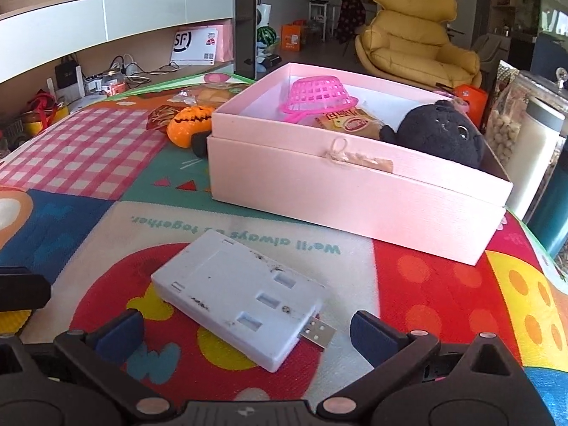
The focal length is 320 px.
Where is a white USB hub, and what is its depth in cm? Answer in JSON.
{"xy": [237, 297], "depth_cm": 13.0}
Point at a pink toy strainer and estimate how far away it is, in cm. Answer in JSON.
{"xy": [315, 98], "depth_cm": 27.2}
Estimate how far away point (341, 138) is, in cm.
16.5
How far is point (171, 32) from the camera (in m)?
1.652
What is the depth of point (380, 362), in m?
0.100
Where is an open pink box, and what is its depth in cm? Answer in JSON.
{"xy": [352, 197], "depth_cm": 18.4}
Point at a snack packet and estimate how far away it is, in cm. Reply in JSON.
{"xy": [348, 121], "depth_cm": 26.4}
